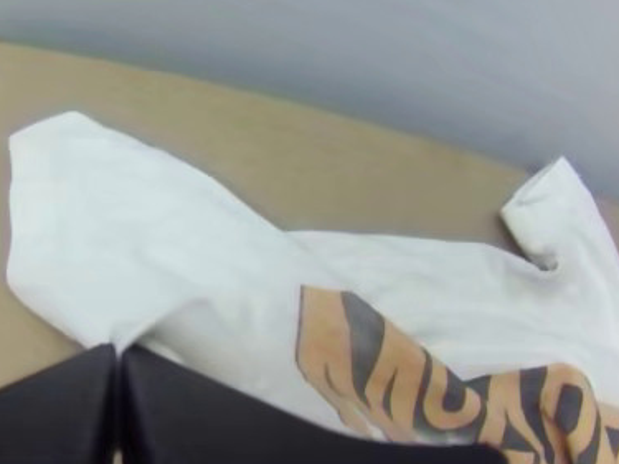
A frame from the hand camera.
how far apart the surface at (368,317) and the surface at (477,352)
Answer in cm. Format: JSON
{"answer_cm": 11.0}
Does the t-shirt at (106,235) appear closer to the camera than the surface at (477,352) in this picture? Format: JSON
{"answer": true}
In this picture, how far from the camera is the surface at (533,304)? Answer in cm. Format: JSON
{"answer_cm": 41.9}
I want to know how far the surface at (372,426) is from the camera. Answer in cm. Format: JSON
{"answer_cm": 30.7}
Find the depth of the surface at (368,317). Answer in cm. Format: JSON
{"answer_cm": 31.7}
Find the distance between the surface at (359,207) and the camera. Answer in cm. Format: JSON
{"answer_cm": 40.8}
